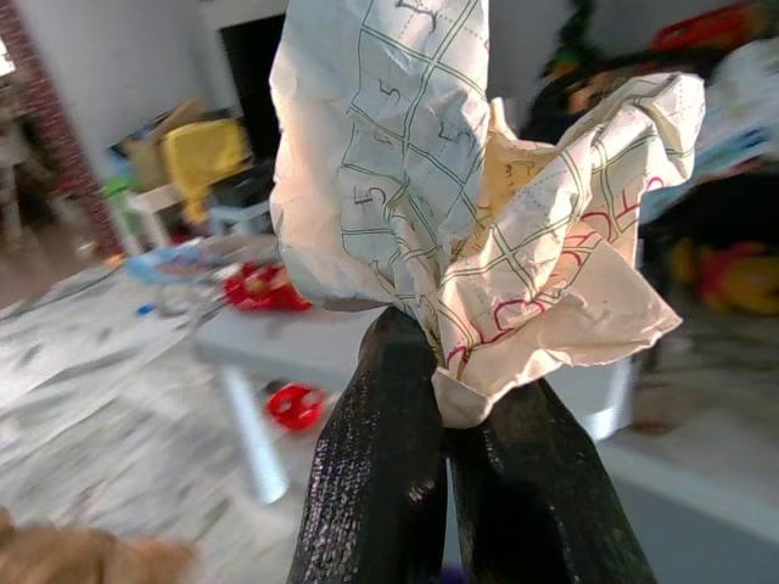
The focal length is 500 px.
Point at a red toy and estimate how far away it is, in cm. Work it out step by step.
Location: (256, 288)
Endpoints: (267, 310), (268, 267)
Size in the image = √((268 - 267)² + (310 - 267)²) = 43 px
Real size ≈ 7.8 cm
Distance = focal length · real size / size in the image = 500 · 7.8 / 43 = 90.7 cm
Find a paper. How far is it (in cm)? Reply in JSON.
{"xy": [412, 206], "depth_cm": 10.3}
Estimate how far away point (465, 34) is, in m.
0.091
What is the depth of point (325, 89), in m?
0.120
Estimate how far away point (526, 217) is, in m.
0.066
